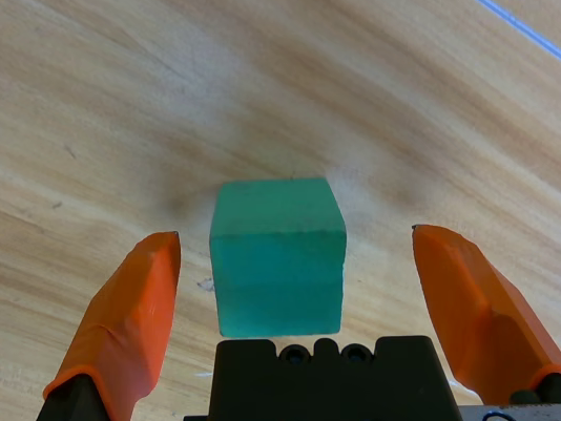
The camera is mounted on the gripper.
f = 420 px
Measured from the camera, the closer of the surface at <50, 256> and the green cube at pixel <278, 269> is the green cube at pixel <278, 269>.
The range from the camera to the surface at <16, 219> is 157 millimeters.
Looking through the camera, the surface at <305, 117> is about 146 millimeters away.
